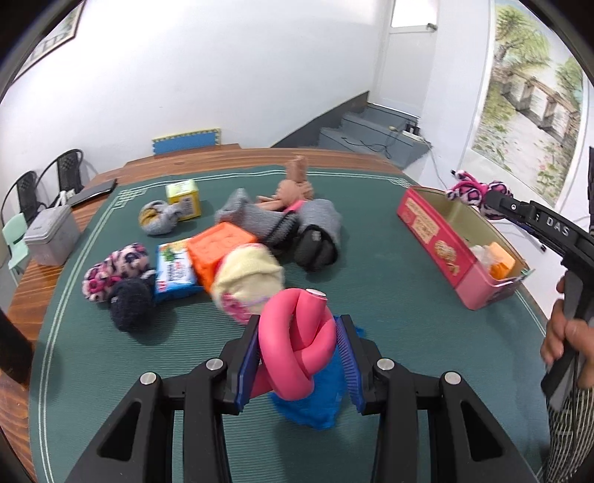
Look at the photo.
please estimate depth for the knotted pink foam tube at pixel (x=297, y=349)
Answer in a sentence. The camera depth at the knotted pink foam tube at pixel (x=297, y=349) is 103 mm.
I'd like the distance from the camera to the green mat at pixel (x=390, y=297). Answer in a sentence. From the viewpoint of this photo, the green mat at pixel (x=390, y=297) is 250 mm away.
What's the camera's distance to the orange plastic block at pixel (x=219, y=255)? Answer in a sentence. The camera is separated from the orange plastic block at pixel (x=219, y=255) by 188 mm.
Does the black pouch at pixel (x=316, y=246) appear closer to the camera than the small yellow box at pixel (x=184, y=198) in this picture? Reply YES or NO. YES
Do you think the blue-and-white packet at pixel (x=174, y=269) or the dark navy knitted ball at pixel (x=132, y=304) is closer to the camera? Answer in a sentence. Comparing the blue-and-white packet at pixel (x=174, y=269) and the dark navy knitted ball at pixel (x=132, y=304), the smaller distance from the camera belongs to the dark navy knitted ball.
Tell me which of the spot at (x=122, y=326) and the brown soft toy at pixel (x=294, y=185) is more distant from the lens. Answer in a sentence. Of the pair the spot at (x=122, y=326) and the brown soft toy at pixel (x=294, y=185), the one farther out is the brown soft toy at pixel (x=294, y=185).
Along the viewing direction, how far away is the spot at (x=403, y=292)? Answer in a sentence. The estimated depth of the spot at (x=403, y=292) from the camera is 257 mm.
does the camera sit more than 73 mm from the spot at (x=260, y=300)
Reply YES or NO. YES
